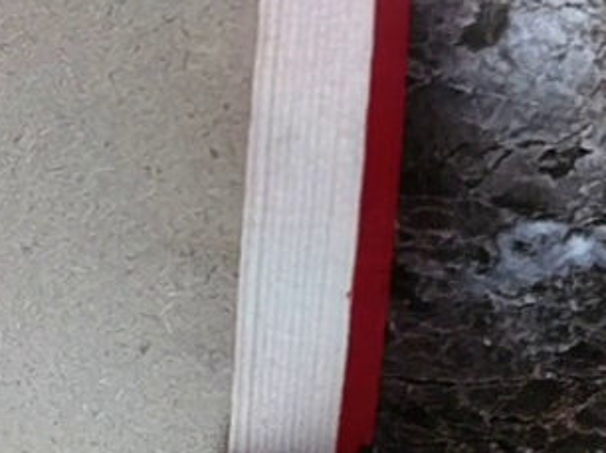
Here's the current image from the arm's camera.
- Distance between the surface at (426, 414) and the surface at (365, 46) please
A. 0.249 m
B. 0.056 m
C. 0.118 m
D. 0.027 m
- B.
- Distance of the surface at (343, 436) relative to the surface at (14, 200)?
A. 0.125 m
B. 0.075 m
C. 0.206 m
D. 0.046 m
- B.
- distance the surface at (547, 438) and the surface at (4, 90)
A. 0.113 m
B. 0.066 m
- A.
- which one closer to camera, the surface at (395, 91) or the surface at (14, 200)?
A. the surface at (14, 200)
B. the surface at (395, 91)
- B.
- Is the surface at (365, 46) farther from the camera than the surface at (4, 90), or is it the other way around?
A. the surface at (4, 90)
B. the surface at (365, 46)
- A.
- i need the depth for the surface at (547, 438)
A. 0.849 m
B. 0.095 m
C. 0.409 m
D. 0.197 m
- B.
